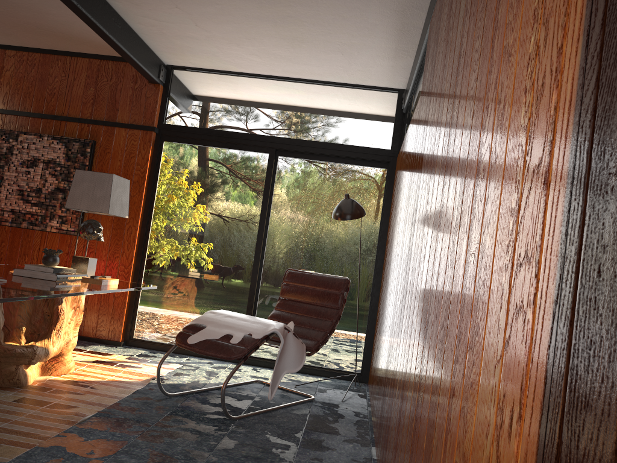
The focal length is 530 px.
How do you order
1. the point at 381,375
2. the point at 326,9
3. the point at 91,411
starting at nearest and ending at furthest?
the point at 91,411, the point at 381,375, the point at 326,9

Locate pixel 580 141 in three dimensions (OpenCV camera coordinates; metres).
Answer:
(0.31, -0.10, 0.61)

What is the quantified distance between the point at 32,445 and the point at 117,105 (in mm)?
3323

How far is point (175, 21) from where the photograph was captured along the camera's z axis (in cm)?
394

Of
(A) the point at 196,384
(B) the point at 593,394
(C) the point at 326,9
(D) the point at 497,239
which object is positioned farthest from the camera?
(A) the point at 196,384

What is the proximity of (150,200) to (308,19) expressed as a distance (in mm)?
2204

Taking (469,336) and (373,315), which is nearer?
(469,336)

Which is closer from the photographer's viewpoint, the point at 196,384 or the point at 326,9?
the point at 326,9

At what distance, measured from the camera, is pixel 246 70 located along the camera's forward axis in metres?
4.77

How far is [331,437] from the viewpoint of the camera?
2.98 m

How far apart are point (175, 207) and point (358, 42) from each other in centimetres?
217

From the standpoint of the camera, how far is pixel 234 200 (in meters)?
4.79

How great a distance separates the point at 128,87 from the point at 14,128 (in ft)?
3.75

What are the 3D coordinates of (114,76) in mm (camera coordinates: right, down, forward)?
(-1771, -1419, 4886)

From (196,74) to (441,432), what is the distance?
4383mm

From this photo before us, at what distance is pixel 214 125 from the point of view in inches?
191

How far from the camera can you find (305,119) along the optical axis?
478 cm

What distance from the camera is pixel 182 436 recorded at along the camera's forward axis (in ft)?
8.81

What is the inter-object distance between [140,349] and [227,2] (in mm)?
2953

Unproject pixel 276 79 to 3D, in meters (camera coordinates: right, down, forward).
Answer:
(-0.29, -1.37, 4.83)

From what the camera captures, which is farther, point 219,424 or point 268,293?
point 268,293

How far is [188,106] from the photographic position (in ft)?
16.0

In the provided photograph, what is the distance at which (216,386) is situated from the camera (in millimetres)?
3776
